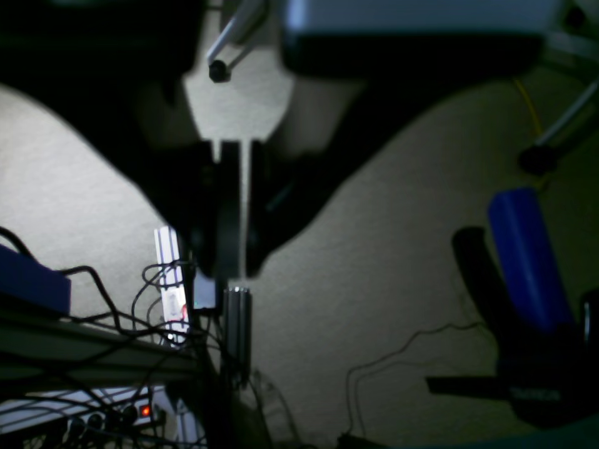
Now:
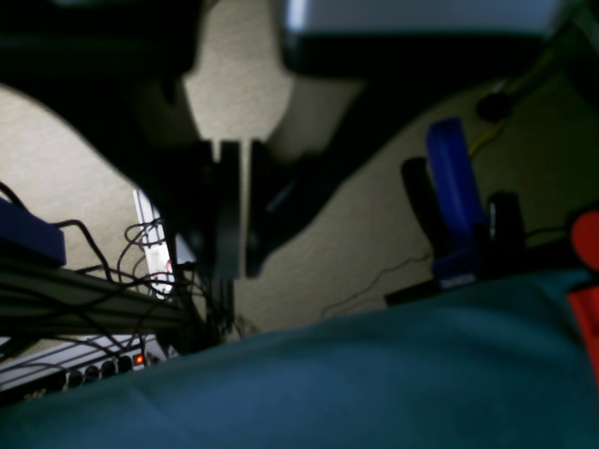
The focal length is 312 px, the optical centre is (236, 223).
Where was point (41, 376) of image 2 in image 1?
[43, 421]
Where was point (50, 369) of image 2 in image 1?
[53, 414]
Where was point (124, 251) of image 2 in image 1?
[140, 291]
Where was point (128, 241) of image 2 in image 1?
[145, 281]
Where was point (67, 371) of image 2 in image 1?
[69, 418]
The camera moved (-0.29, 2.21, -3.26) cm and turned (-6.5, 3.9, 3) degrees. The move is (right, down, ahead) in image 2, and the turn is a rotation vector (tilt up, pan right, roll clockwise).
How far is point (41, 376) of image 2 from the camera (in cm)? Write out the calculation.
In image 1: (43, 421)
Lens distortion: too large to triangulate
Estimated depth ~ 109.1 cm
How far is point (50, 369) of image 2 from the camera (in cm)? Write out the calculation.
In image 1: (53, 414)
Lens distortion: too large to triangulate
Estimated depth ~ 110.8 cm
